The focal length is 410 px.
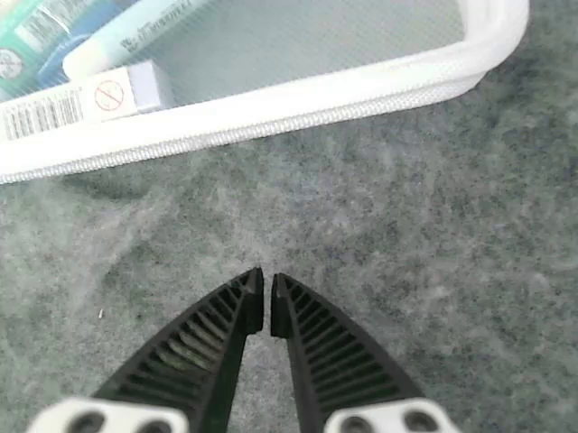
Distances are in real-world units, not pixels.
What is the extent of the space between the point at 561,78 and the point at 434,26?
0.06 m

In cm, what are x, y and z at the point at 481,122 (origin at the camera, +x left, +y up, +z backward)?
(-8.0, 4.1, -17.8)

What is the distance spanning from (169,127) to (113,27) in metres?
0.06

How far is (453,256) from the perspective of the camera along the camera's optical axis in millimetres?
173

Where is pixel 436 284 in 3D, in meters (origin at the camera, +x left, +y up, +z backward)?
(-0.059, -0.029, -0.173)

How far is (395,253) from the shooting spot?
17.6 cm

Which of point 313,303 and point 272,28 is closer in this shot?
point 313,303

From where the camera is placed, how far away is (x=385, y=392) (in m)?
0.08

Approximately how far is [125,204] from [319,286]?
0.328 ft

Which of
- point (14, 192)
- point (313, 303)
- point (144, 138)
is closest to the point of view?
point (313, 303)

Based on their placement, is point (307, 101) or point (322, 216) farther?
point (322, 216)

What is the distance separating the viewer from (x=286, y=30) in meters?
0.18

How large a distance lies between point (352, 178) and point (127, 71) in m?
0.10

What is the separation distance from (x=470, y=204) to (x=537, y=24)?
85mm

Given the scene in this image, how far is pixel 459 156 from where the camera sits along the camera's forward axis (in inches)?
6.99

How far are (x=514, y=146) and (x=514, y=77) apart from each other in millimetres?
31

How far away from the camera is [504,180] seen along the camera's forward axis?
175 millimetres

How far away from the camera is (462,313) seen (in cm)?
17.0

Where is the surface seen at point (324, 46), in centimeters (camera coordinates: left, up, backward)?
(-1.2, 7.5, -17.9)

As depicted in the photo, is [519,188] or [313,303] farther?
[519,188]

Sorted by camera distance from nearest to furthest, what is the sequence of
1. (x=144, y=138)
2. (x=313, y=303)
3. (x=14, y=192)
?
(x=313, y=303) < (x=144, y=138) < (x=14, y=192)

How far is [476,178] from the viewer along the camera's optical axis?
17.6 cm

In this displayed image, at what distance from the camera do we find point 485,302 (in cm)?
17.0
